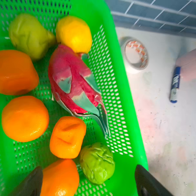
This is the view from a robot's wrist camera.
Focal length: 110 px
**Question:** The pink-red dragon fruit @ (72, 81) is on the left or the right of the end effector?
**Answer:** Left.

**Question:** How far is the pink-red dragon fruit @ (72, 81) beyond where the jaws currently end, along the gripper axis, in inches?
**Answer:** 4.6 in.

